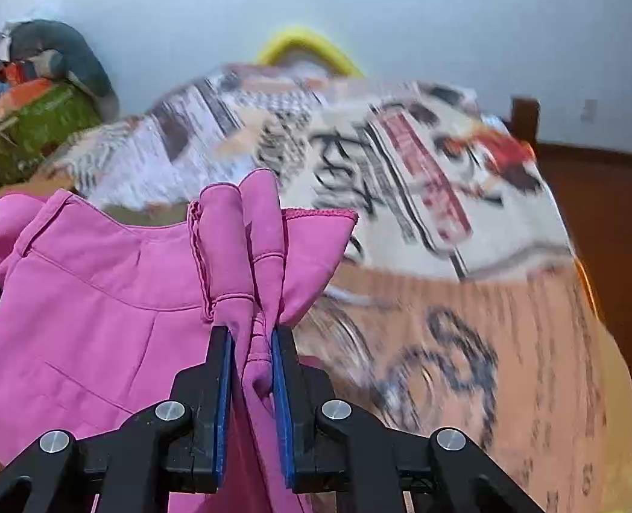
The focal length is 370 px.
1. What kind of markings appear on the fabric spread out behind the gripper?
Printed lettering and pictures
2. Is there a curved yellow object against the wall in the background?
Yes, there is.
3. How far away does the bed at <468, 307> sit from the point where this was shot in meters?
0.292 meters.
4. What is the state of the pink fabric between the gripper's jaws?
Bunched and pinched together
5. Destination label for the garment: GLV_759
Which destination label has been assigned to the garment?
The garment has been assigned the destination label GLV_759.
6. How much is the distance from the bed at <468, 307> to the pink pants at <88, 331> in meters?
It comes to 0.275 meters.
